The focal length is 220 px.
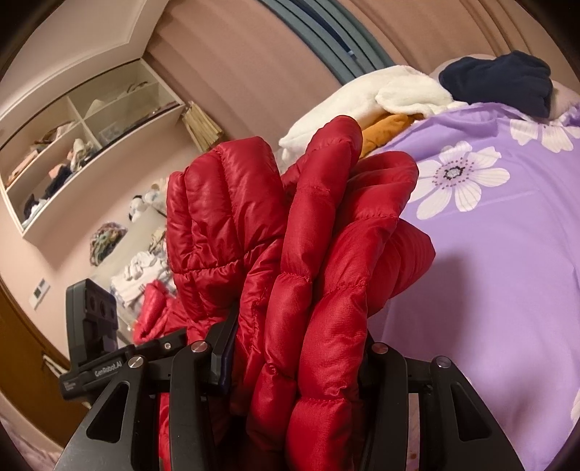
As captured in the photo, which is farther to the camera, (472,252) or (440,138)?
(440,138)

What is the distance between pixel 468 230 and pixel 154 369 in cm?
30.1

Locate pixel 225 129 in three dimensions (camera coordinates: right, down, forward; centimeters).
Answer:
(-48.0, -88.0, 146.7)

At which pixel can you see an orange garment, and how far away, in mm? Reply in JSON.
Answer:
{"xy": [385, 130], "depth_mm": 410}

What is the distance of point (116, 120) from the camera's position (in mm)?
1048

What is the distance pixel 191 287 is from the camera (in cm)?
10.3

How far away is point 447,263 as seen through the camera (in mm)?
197

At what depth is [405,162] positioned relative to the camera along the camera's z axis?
0.336ft

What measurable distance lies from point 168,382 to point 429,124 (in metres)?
0.51

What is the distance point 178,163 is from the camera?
4.765ft

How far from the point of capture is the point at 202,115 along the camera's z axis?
132.1cm

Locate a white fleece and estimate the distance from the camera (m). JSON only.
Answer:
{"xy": [365, 105], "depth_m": 0.436}

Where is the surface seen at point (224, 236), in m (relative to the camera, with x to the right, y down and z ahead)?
(-0.028, -0.005, 0.095)

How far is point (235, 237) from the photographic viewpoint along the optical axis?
96mm

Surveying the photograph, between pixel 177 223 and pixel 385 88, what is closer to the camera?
pixel 177 223

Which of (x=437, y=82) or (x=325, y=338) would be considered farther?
(x=437, y=82)

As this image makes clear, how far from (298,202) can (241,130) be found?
1614 mm

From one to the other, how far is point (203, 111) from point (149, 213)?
2.829 feet

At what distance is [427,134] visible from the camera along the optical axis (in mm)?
345
